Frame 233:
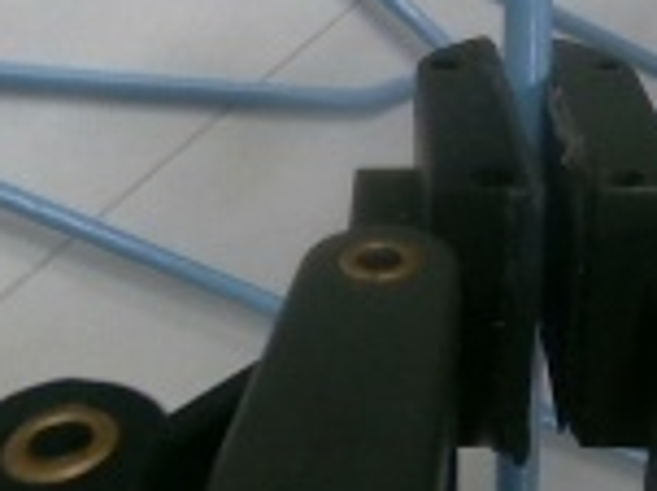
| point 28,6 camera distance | 199 mm. |
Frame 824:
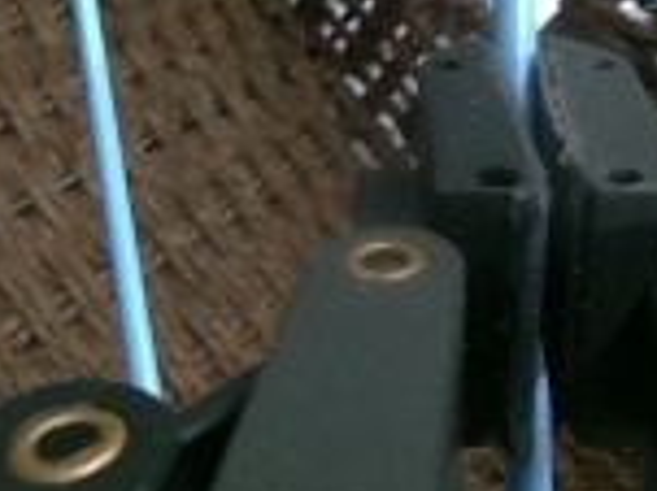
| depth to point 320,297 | 77 mm. |
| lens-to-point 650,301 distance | 84 mm. |
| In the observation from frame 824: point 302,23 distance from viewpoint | 282 mm. |
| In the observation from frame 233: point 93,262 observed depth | 180 mm. |
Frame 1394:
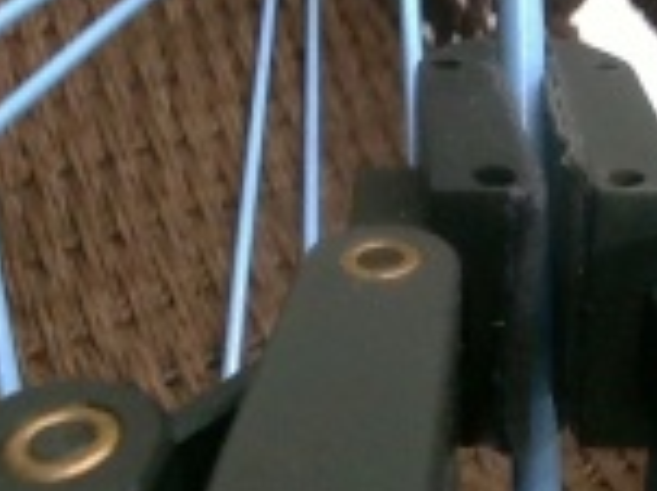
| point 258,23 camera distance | 333 mm. |
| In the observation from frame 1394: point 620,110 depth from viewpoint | 98 mm. |
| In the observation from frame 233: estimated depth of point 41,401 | 70 mm. |
